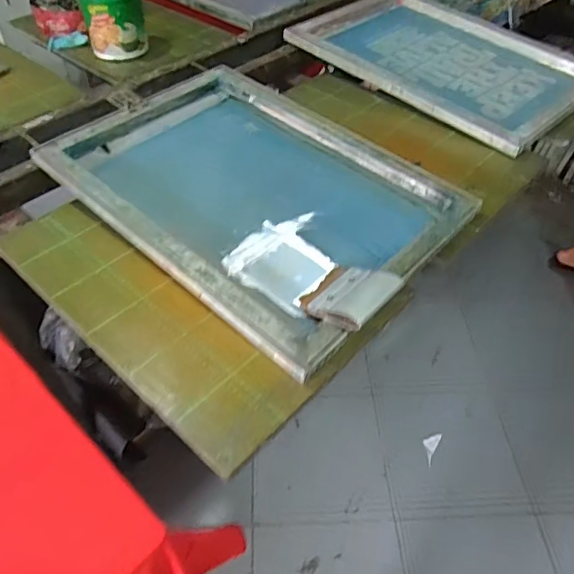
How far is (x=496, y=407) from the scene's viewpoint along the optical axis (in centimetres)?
170.9

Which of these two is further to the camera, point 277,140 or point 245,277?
point 277,140

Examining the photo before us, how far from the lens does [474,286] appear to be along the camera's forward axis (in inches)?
76.20

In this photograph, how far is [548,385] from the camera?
5.653 feet

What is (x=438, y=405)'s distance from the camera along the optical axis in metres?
1.714

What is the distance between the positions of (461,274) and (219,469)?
1.561 m

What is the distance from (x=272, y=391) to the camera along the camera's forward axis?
2.212 feet

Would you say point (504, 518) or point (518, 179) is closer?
point (518, 179)

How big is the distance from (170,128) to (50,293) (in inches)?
16.55

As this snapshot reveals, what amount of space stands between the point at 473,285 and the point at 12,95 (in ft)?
5.326

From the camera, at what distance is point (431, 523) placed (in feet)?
4.669

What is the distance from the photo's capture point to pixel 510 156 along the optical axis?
101.7 cm

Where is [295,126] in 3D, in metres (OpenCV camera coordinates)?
(0.017, -0.329, 1.042)

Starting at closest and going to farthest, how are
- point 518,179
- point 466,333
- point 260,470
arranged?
1. point 518,179
2. point 260,470
3. point 466,333

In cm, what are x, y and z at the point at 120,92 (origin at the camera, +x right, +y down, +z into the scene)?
(-35.5, -41.6, 108.6)

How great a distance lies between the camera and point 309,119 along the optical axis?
1.053 metres

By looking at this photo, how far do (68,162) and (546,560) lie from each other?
1.466 meters

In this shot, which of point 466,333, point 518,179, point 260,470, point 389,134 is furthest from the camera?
point 466,333

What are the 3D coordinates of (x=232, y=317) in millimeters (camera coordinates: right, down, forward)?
(-78, 43, 726)

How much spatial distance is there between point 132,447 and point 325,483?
627 millimetres

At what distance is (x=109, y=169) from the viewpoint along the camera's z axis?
91.7 cm

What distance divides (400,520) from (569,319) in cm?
102.4

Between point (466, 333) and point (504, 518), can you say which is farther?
point (466, 333)
